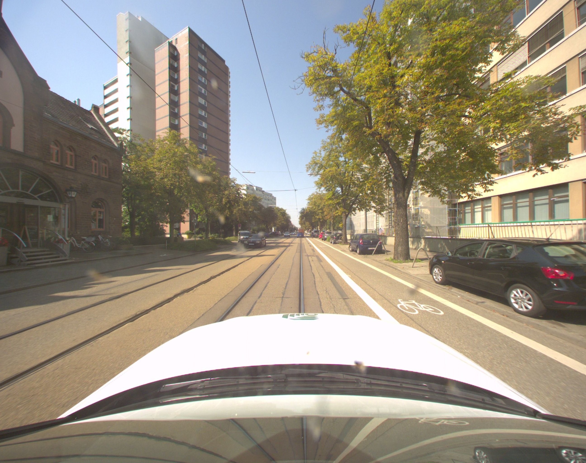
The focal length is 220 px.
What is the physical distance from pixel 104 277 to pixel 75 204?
10.3 meters

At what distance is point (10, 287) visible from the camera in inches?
267

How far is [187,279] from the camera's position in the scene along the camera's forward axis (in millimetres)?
7425

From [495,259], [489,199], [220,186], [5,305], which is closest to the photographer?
[495,259]

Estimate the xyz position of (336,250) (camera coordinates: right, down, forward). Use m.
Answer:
(3.54, 1.78, 19.61)

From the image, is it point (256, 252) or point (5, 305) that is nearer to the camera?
point (5, 305)

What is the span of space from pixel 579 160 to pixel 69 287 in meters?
27.1

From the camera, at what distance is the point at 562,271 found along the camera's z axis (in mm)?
3742

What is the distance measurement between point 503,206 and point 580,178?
5914 mm

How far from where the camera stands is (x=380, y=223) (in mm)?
36752

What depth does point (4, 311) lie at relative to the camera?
454 centimetres

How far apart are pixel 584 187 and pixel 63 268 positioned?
1161 inches

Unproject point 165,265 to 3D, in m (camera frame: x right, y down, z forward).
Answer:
(-6.92, 1.83, 11.52)

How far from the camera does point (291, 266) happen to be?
10.2 meters

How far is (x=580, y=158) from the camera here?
46.0 feet

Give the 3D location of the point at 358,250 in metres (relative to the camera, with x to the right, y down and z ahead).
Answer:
(4.49, 1.50, 16.11)

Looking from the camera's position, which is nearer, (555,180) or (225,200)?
(555,180)

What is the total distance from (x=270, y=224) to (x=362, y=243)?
213ft

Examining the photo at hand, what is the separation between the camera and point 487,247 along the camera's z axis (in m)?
5.14

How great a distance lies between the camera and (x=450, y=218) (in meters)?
25.8

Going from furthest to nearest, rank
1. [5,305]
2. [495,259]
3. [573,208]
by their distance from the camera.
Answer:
1. [573,208]
2. [5,305]
3. [495,259]

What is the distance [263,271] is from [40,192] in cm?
1261

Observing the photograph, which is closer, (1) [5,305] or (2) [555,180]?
(1) [5,305]
